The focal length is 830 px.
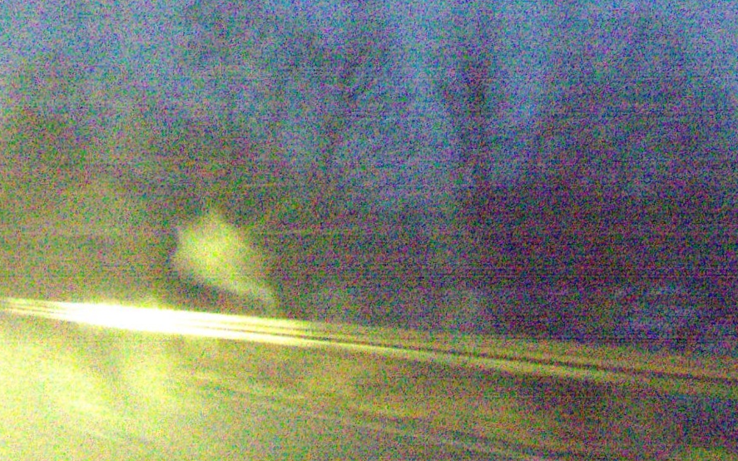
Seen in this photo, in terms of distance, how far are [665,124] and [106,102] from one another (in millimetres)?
61197

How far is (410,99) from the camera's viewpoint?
4241 centimetres

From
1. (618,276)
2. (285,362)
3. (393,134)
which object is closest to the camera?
(285,362)

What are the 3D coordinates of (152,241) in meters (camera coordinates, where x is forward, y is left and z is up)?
(64.13, 15.49, -0.79)

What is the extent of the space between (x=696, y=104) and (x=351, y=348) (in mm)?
22990

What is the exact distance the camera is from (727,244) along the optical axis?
103 feet

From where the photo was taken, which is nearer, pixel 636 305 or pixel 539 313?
pixel 636 305

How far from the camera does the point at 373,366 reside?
1143cm

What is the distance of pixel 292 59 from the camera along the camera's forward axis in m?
2.81

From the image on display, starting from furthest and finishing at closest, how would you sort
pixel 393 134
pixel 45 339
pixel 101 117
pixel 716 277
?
pixel 101 117 → pixel 393 134 → pixel 716 277 → pixel 45 339

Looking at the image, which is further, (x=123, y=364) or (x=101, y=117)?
(x=101, y=117)

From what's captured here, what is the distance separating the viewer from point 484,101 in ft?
156

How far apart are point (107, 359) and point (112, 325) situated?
93 cm

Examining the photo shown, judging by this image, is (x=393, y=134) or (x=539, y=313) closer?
(x=539, y=313)

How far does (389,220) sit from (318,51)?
43.7m

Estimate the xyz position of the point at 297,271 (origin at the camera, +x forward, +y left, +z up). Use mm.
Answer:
(46284, 3694, -2175)

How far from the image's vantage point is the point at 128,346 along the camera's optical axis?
1437 centimetres

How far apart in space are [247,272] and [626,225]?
86.0ft

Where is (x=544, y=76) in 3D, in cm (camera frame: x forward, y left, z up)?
(4212, -914, 778)

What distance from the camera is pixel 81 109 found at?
76441mm

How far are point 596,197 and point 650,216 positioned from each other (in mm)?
2692

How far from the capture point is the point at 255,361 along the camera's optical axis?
11.5 m

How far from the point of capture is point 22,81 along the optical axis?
84.7 meters
